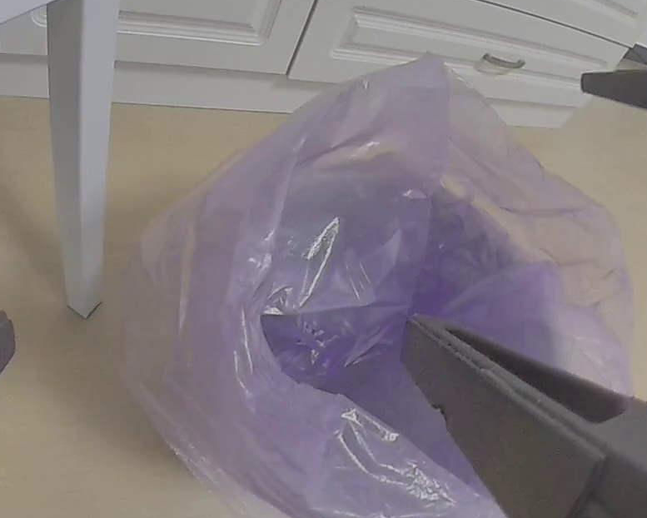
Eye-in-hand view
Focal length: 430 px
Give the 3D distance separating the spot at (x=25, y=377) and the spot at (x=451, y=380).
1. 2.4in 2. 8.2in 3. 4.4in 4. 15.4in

4

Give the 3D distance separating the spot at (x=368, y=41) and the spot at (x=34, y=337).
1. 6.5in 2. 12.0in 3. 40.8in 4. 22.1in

4

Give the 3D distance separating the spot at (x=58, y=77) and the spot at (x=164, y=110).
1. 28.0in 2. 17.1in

2

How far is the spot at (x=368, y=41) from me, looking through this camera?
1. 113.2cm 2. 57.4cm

2

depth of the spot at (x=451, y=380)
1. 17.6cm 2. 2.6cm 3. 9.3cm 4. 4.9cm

3

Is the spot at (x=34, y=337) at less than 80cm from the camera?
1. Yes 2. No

1

